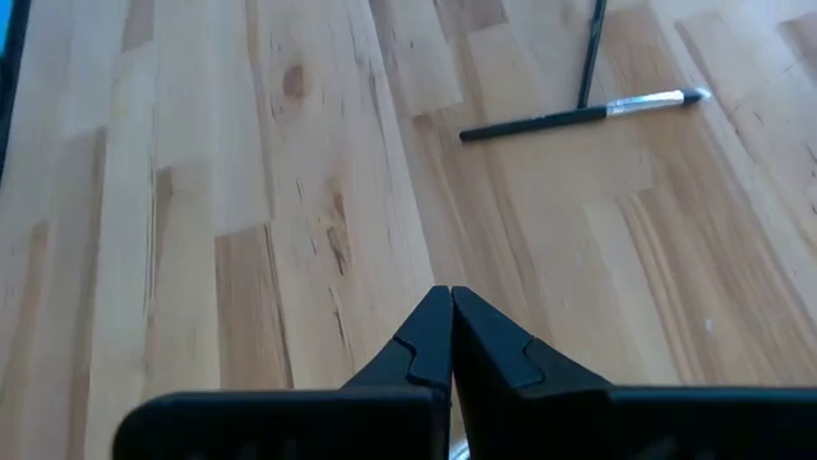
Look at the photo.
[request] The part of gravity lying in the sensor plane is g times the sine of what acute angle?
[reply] 23 deg
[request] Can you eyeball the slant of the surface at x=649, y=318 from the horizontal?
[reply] 0 deg
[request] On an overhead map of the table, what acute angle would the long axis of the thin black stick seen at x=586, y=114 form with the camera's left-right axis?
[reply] 4 deg
